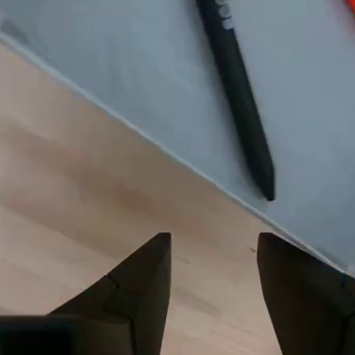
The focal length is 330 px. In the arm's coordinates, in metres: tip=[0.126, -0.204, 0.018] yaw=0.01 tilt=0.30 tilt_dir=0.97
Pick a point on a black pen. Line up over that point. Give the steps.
Black pen: pixel (237, 98)
Where the gripper would land: (201, 225)
Gap right in the picture ≈ 0.011 m
Gap up in the picture ≈ 0.050 m
Picture right, in the arm's axes = (cos(yaw), sin(yaw)) = (cos(0.01), sin(0.01)) = (1.000, 0.010)
Picture up, in the arm's axes = (-sin(yaw), cos(yaw)) = (-0.010, 1.000)
Move = gap right × picture right + gap up × picture up = 0.011 × (1.000, 0.010) + 0.050 × (-0.010, 1.000) = (0.010, 0.050) m
Goal = tip + move = (0.126, -0.204) + (0.010, 0.050) = (0.136, -0.154) m
Distance to move = √(0.010² + 0.050²) = 0.051 m
Lined up before moving (within 0.02 m)? 0.051 ≥ 0.02, so no
